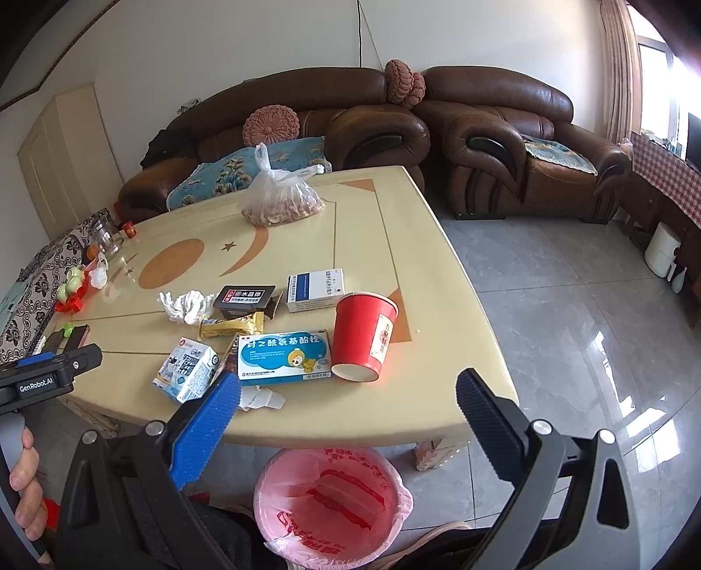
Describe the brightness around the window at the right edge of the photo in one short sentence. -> The window area is very bright and looks overexposed.
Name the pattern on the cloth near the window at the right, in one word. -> Checked
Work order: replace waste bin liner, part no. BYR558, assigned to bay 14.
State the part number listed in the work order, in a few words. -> BYR558
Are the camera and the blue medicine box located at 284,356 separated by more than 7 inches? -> Yes
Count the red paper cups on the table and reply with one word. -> One
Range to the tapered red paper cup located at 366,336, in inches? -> I'd estimate 11 inches.
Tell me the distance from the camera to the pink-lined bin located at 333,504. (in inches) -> Estimated at 21 inches.
